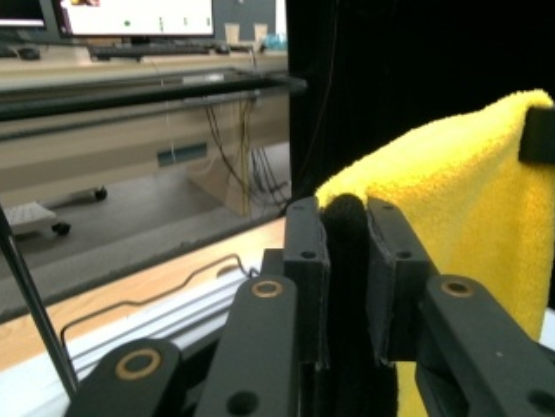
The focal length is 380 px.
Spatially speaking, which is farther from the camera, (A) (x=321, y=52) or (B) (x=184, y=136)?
(B) (x=184, y=136)

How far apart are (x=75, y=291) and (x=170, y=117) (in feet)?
2.339

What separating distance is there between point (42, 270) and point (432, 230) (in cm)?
166.2

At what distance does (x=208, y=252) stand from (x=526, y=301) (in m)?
0.455

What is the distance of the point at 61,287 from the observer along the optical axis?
1396mm

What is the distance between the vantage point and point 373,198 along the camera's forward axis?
0.104 meters

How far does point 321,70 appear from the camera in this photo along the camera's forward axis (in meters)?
1.367

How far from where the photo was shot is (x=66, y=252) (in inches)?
62.00

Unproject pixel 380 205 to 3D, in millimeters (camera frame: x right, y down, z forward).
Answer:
(28, -1, 98)

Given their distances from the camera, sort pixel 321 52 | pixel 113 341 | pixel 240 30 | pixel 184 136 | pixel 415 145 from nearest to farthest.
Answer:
pixel 415 145 → pixel 113 341 → pixel 321 52 → pixel 184 136 → pixel 240 30

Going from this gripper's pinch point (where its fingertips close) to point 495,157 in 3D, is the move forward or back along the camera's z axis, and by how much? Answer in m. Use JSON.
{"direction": "forward", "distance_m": 0.031}

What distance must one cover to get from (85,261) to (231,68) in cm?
95.0

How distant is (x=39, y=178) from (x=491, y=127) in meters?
1.433

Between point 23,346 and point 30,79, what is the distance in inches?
38.80

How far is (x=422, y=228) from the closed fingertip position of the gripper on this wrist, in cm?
3.4

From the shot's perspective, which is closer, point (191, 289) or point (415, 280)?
point (415, 280)

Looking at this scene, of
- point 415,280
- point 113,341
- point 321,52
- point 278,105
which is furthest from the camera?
point 278,105

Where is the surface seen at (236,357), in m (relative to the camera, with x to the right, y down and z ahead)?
(-0.006, 0.021, 0.053)

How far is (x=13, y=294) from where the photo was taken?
1.363 metres

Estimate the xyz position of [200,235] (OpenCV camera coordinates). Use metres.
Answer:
(-0.338, 0.119, 1.696)

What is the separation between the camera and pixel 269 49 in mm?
1701

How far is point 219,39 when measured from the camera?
1.874 meters

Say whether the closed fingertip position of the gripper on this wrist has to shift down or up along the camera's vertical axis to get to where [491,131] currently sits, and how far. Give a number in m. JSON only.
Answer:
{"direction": "up", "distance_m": 0.038}

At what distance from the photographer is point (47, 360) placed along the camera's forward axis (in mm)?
385

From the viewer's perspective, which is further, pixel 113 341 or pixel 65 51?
pixel 65 51

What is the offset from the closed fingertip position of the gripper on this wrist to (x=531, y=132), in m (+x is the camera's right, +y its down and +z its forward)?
(0.089, -0.039, 0.037)

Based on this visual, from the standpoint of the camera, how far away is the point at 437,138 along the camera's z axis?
5.25 inches
